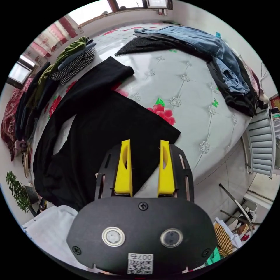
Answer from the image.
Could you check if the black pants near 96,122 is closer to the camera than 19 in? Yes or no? Yes.
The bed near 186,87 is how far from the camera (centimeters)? 19.2
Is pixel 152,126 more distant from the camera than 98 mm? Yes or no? Yes.
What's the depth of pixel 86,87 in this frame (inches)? 7.6
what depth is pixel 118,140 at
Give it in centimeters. 19.8
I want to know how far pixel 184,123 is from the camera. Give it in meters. 0.184
